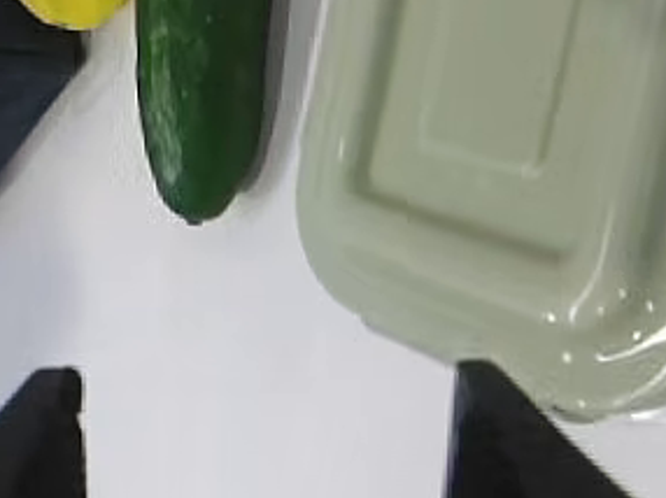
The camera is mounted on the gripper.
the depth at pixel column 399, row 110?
0.222 metres

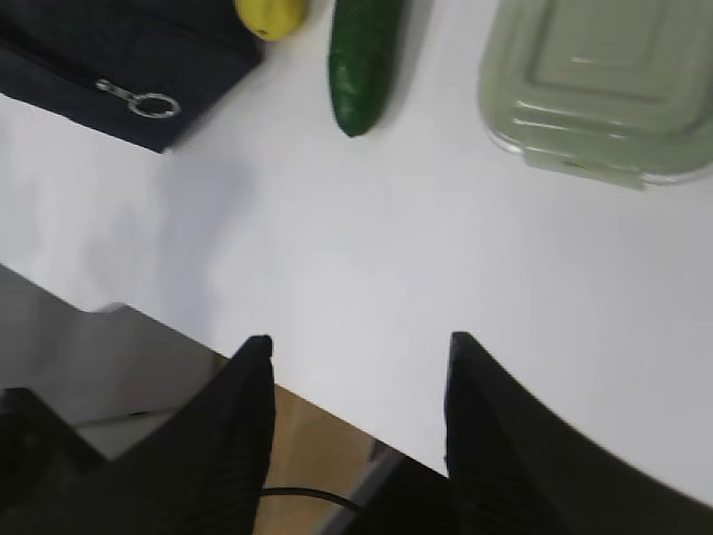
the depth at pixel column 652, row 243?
0.248 metres

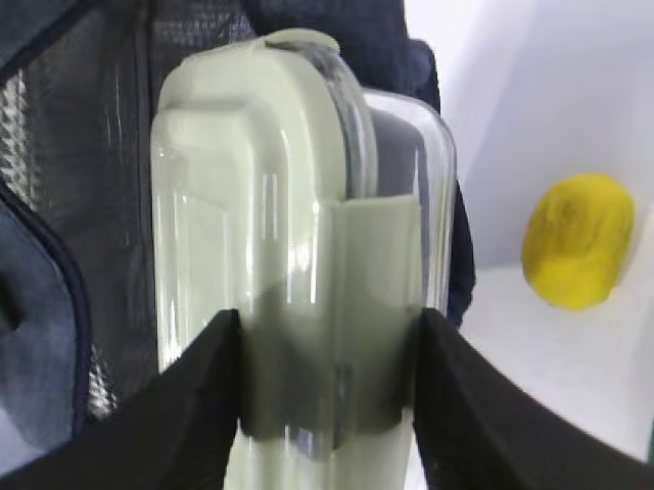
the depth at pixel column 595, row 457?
0.063 metres

